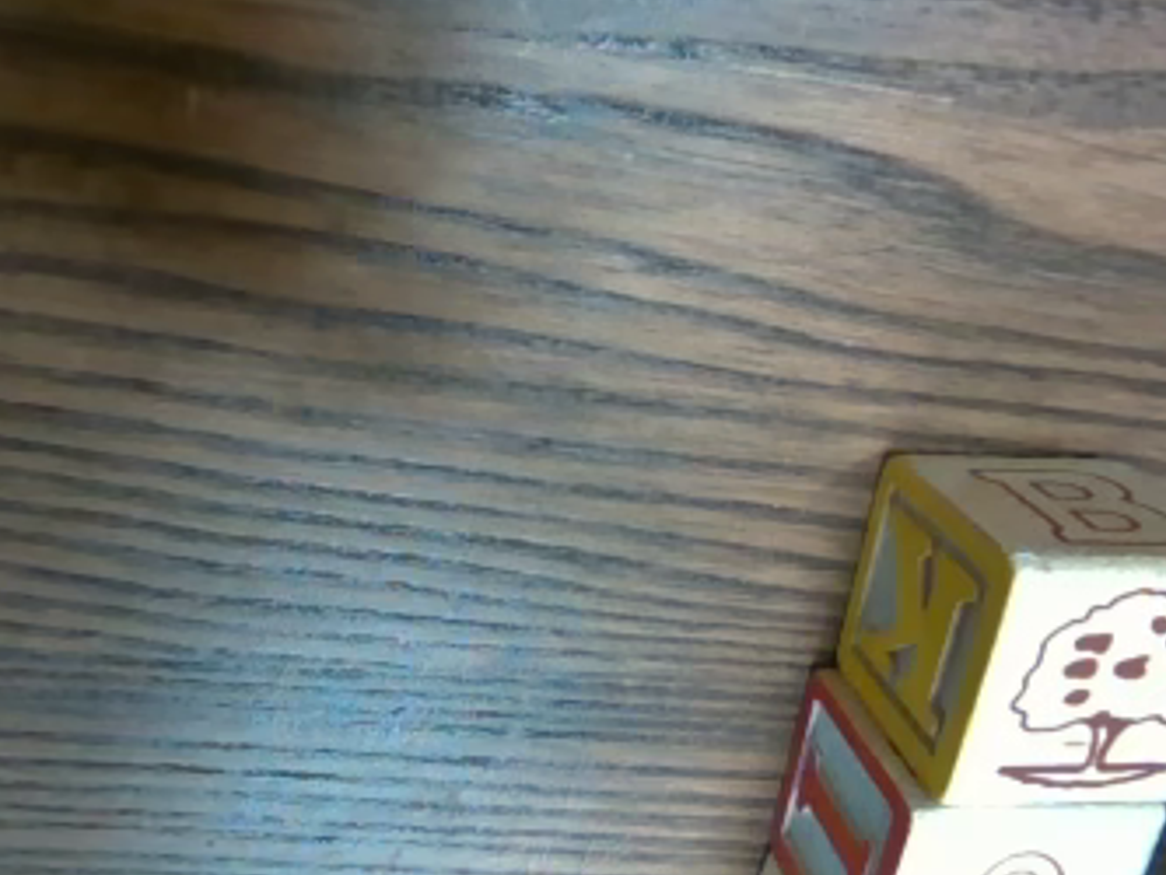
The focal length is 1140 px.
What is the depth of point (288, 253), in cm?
11.7
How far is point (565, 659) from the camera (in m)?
0.143
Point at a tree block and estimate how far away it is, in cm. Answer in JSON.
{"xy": [1066, 600], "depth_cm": 11.0}
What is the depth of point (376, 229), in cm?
11.7
